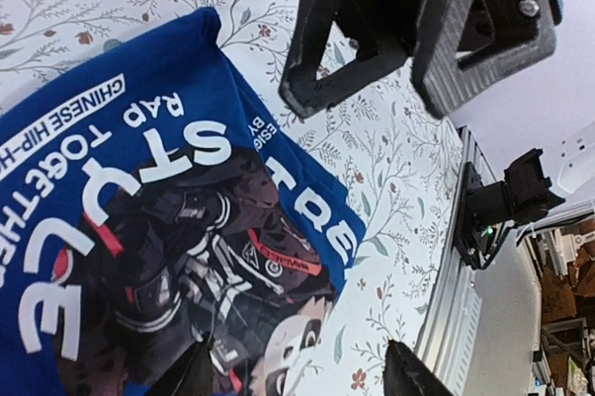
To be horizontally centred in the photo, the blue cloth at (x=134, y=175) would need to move right.
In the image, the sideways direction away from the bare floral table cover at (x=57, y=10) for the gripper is right.
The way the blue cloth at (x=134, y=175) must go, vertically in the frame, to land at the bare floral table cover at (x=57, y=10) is up.
